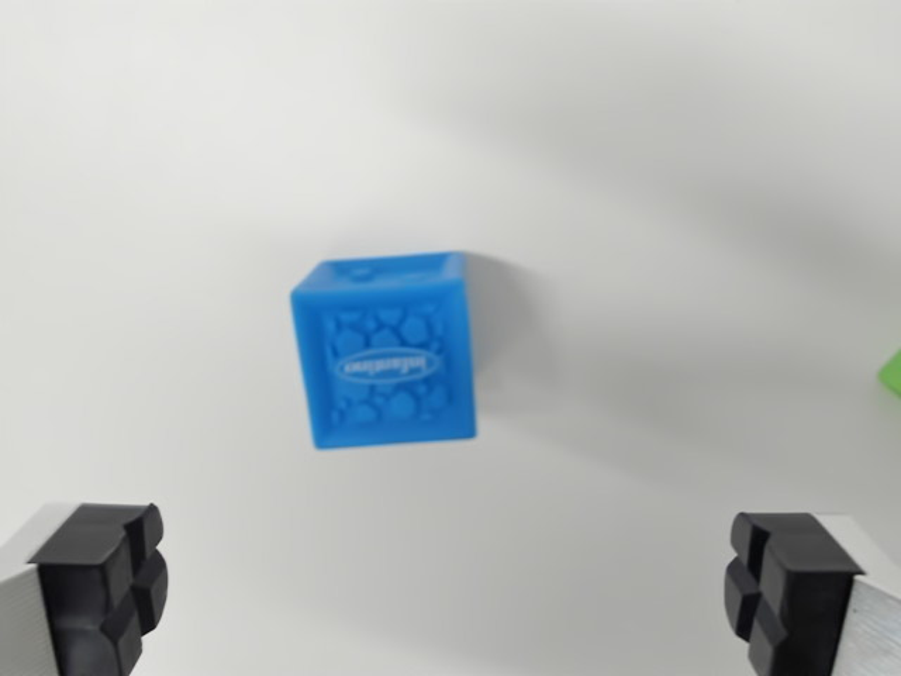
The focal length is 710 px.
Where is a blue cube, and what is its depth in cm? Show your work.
Position in the image: (380, 323)
Edges: (301, 356), (470, 344)
Apparent span = √((470 − 301)² + (356 − 344)²) = 169 px
Physical span ≈ 5.3 cm
Distance = focal length × physical span / apparent span = 710 × 5.3 / 169 = 22.3 cm
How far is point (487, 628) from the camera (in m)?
0.311
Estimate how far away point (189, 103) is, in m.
0.252
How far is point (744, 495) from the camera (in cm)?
29.4
